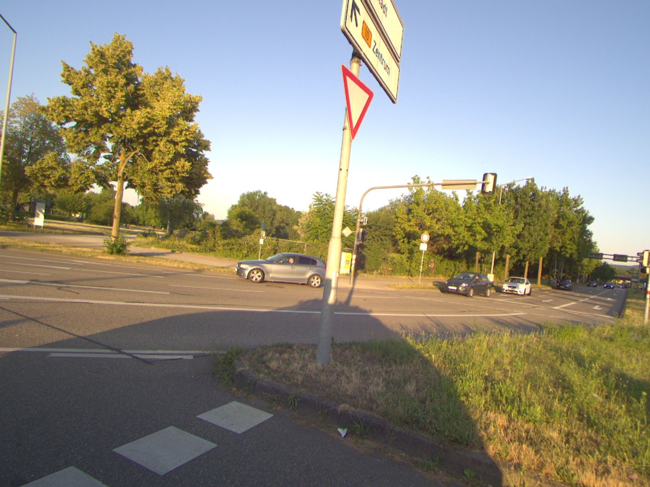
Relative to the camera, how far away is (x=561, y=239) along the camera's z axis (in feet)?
172

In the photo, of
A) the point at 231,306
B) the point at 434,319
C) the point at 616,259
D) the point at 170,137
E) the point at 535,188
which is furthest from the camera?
the point at 616,259

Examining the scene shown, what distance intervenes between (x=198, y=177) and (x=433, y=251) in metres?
25.6

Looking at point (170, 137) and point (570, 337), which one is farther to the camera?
point (170, 137)

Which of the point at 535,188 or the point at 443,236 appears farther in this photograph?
the point at 535,188

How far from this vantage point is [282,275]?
1736 centimetres

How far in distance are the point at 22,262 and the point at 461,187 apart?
1784cm

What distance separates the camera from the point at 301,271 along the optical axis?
17650mm

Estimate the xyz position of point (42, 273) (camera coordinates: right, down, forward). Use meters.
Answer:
(-8.02, 0.83, 11.90)

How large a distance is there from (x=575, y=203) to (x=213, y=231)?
4864cm

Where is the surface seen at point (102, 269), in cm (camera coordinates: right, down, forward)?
(-802, 93, 1494)

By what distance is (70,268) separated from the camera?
14023mm

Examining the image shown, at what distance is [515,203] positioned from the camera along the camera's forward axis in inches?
1561

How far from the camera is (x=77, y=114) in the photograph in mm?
19336

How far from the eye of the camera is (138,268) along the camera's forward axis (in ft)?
58.1

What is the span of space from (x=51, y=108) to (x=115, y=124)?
2.74 meters

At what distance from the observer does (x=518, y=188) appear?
132 ft

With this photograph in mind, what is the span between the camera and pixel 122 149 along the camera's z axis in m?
21.2

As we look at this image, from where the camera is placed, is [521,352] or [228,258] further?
[228,258]

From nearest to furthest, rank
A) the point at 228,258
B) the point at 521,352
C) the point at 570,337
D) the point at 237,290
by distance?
the point at 521,352, the point at 570,337, the point at 237,290, the point at 228,258

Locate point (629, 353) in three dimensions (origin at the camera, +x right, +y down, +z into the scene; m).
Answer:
(6.15, 2.14, 7.70)

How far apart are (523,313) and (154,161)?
17.6 metres

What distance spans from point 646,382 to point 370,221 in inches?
1073
